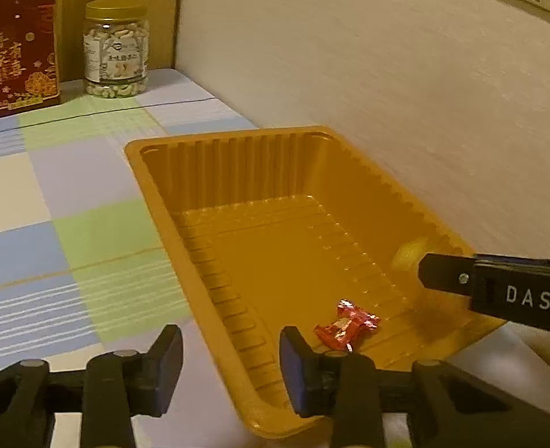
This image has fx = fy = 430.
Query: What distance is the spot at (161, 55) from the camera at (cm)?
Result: 68.3 cm
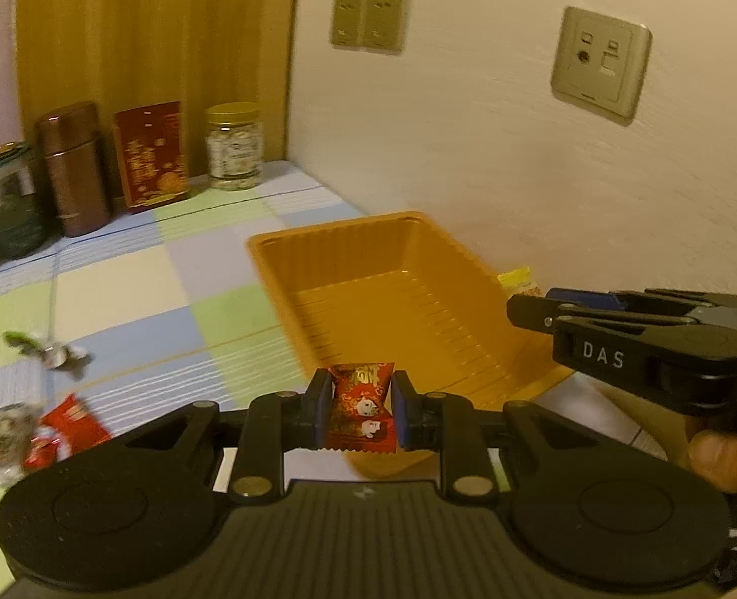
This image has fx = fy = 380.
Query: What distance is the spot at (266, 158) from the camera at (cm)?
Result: 69.7 cm
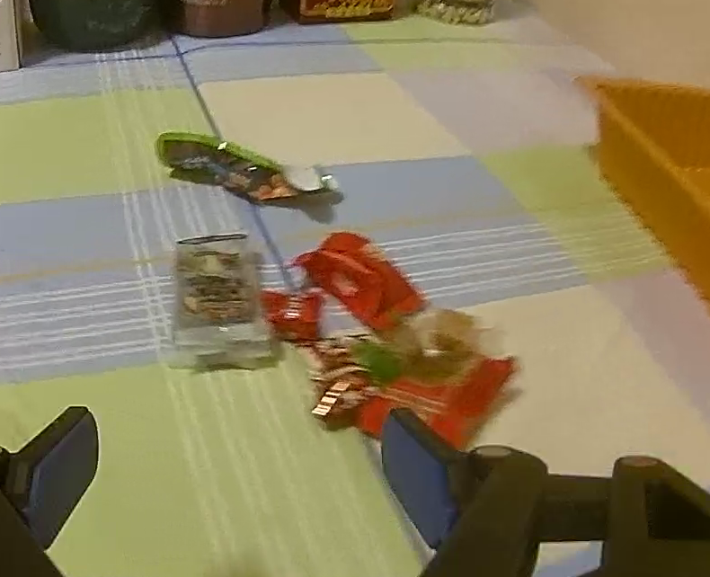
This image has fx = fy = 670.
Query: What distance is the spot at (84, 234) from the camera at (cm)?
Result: 36.1 cm
